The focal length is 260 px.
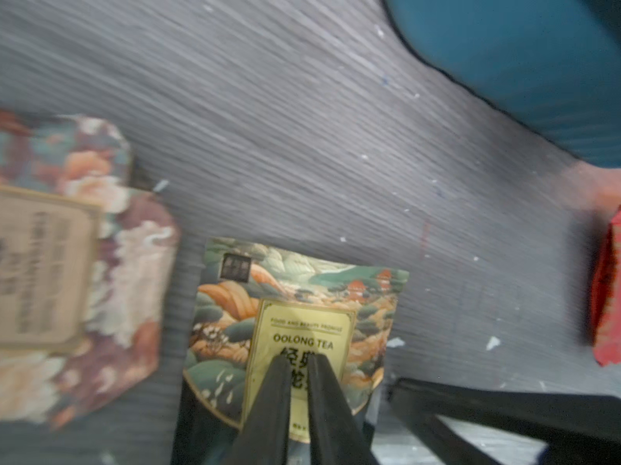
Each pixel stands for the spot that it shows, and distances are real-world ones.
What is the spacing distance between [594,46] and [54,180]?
0.541ft

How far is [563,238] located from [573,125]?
7.4cm

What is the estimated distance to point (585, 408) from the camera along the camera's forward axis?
0.10 metres

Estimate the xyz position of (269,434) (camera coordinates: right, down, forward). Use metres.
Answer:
(-0.010, 0.044, 0.062)

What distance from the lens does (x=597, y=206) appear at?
20.2cm

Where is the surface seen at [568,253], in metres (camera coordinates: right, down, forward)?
(0.171, 0.013, 0.186)

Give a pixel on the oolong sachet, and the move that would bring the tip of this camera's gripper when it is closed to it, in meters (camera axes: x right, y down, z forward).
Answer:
[298,289], offset (0.002, -0.029, -0.003)

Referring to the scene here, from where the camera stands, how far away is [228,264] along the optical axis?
8.4cm

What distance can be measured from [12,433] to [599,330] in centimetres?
30.4

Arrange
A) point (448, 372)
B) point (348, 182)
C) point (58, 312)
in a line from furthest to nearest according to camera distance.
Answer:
1. point (448, 372)
2. point (348, 182)
3. point (58, 312)

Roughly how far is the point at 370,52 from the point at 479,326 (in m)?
0.14

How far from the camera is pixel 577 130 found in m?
0.15

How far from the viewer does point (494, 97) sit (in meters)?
0.13

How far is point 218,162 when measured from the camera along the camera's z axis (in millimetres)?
82

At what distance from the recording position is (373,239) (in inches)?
4.42

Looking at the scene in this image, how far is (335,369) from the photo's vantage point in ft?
0.34

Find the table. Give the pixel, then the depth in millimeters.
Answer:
(319,120), 97 millimeters

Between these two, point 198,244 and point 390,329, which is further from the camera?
point 390,329

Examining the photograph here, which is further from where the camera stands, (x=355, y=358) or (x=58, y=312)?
(x=355, y=358)
